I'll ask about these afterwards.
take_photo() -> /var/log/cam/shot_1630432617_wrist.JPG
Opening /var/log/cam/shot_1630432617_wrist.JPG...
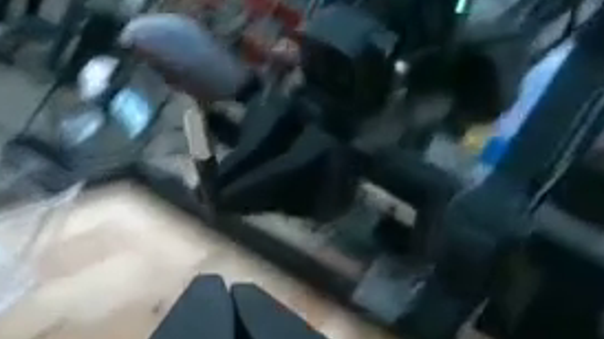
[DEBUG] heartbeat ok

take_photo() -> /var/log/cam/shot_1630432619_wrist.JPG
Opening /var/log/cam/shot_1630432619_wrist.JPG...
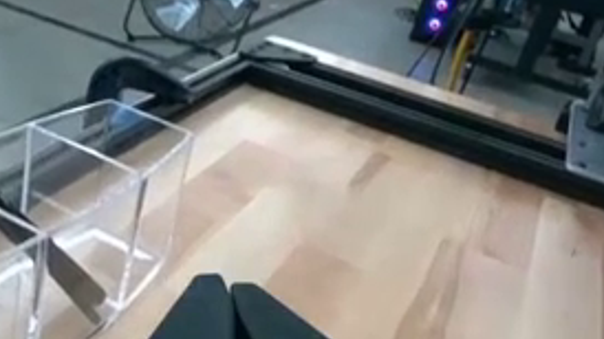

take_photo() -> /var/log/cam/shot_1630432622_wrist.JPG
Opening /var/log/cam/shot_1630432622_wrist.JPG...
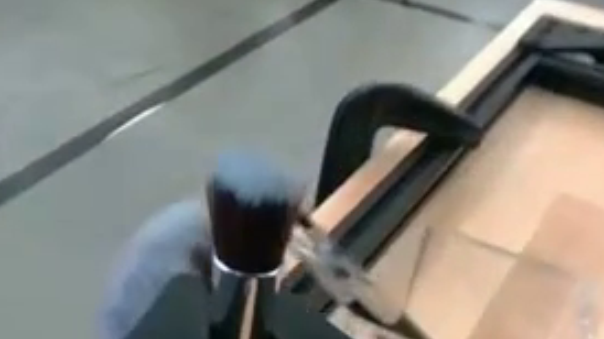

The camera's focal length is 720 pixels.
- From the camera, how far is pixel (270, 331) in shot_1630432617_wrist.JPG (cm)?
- 8.6 cm
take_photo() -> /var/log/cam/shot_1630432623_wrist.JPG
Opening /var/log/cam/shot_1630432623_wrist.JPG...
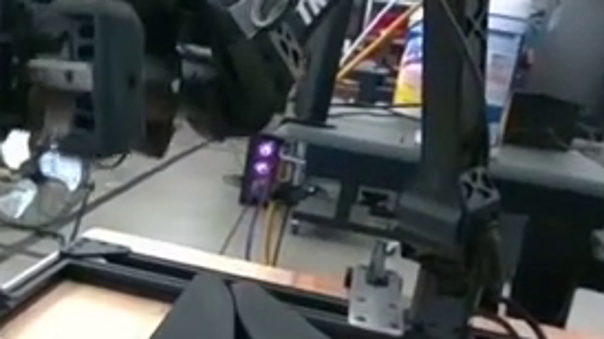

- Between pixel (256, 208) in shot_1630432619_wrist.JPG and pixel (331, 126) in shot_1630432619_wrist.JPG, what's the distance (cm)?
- 17.4 cm
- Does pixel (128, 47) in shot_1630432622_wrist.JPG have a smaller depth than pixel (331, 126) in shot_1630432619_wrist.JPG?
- no
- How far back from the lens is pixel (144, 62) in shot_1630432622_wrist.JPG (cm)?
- 223.6 cm
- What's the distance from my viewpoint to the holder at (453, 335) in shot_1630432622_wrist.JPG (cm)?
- 31.9 cm
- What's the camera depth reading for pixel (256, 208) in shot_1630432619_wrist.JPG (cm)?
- 46.2 cm
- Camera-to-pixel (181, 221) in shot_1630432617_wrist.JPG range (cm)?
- 53.2 cm
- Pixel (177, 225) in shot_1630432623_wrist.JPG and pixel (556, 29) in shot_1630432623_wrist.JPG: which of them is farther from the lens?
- pixel (177, 225) in shot_1630432623_wrist.JPG
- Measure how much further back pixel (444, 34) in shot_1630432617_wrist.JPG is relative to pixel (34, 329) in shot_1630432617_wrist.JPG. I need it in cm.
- 7.2 cm
